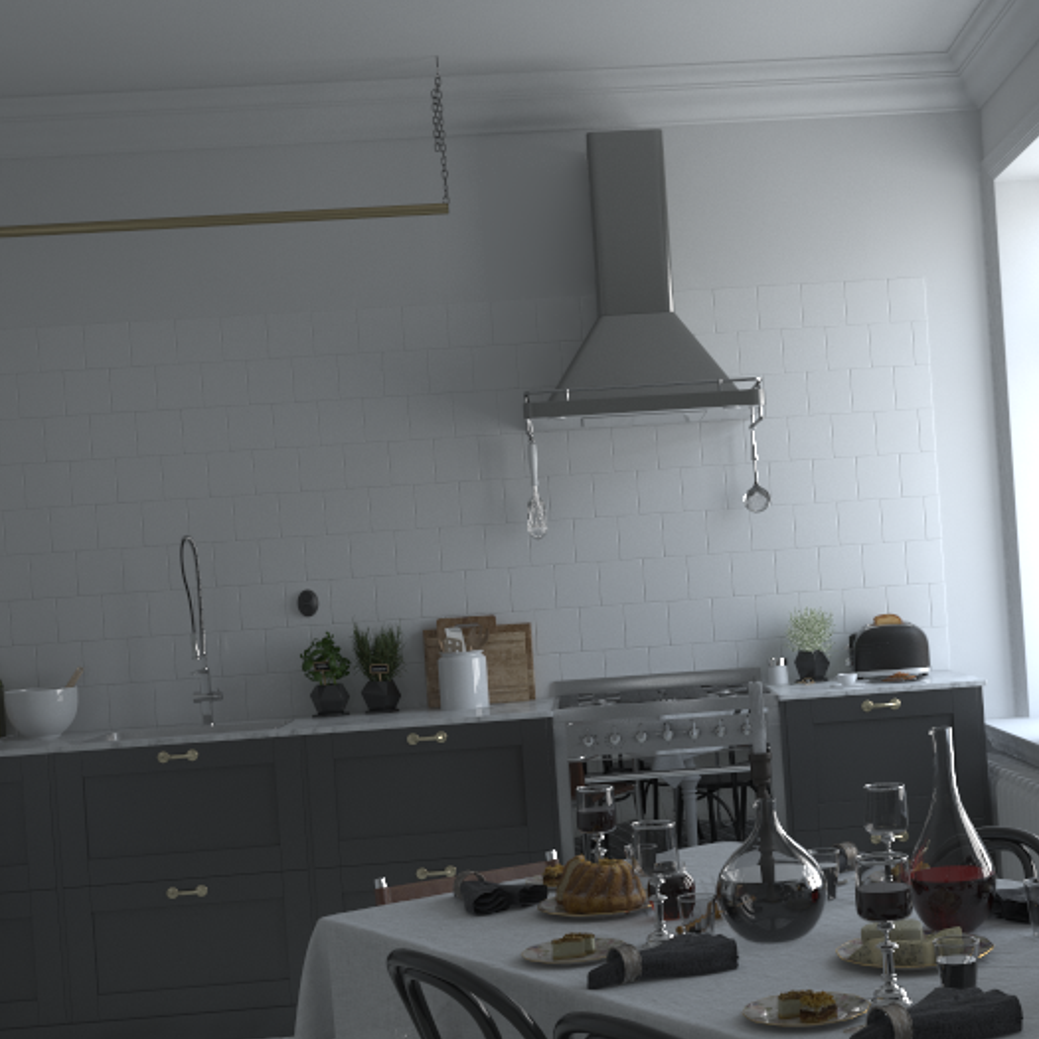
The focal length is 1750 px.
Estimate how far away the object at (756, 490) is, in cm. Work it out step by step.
Endpoints: (755, 422), (748, 511)
Real size: about 33.4 cm
Apparent size = sqrt((755 - 748)^2 + (511 - 422)^2) = 89 px
Depth = focal length * real size / apparent size = 1750 * 33.4 / 89 = 656.7 cm
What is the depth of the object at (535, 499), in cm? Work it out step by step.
Endpoints: (537, 444), (536, 539)
Real size: about 35.4 cm
Apparent size = sqrt((537 - 536)^2 + (539 - 444)^2) = 95 px
Depth = focal length * real size / apparent size = 1750 * 35.4 / 95 = 652.1 cm
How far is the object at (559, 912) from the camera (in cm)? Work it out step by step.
Endpoints: (537, 905), (648, 911)
Real size: about 21.6 cm
Apparent size = sqrt((648 - 537)^2 + (911 - 905)^2) = 111 px
Depth = focal length * real size / apparent size = 1750 * 21.6 / 111 = 340.5 cm
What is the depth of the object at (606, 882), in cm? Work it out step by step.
Endpoints: (556, 895), (645, 898)
Real size: about 17.3 cm
Apparent size = sqrt((645 - 556)^2 + (898 - 895)^2) = 89 px
Depth = focal length * real size / apparent size = 1750 * 17.3 / 89 = 340.2 cm
